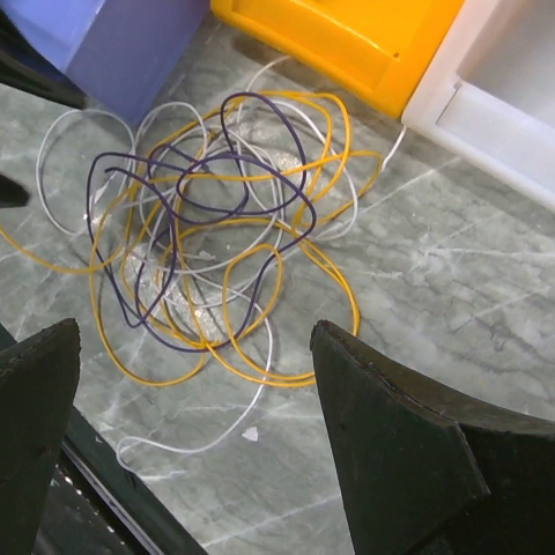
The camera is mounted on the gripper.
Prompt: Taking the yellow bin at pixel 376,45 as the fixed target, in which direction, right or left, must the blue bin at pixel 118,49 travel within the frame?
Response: right

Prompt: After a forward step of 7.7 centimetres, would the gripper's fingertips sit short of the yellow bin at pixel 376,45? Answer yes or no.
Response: Yes

